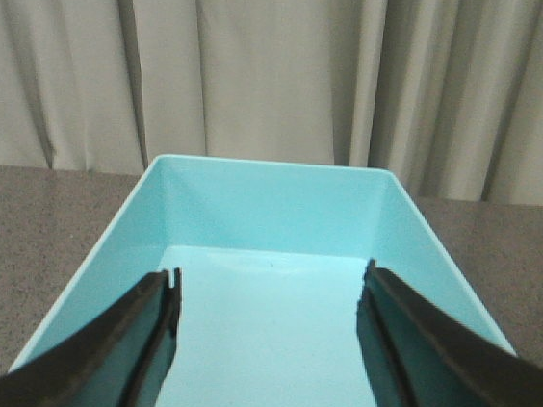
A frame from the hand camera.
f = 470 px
Range to the spot at pixel column 202, row 23?
=> 24.2 inches
What's the range from the camera to the spot at pixel column 452, row 169?
=> 27.5 inches
The spot at pixel column 530, row 0 is how far from the camera?
=> 23.7 inches
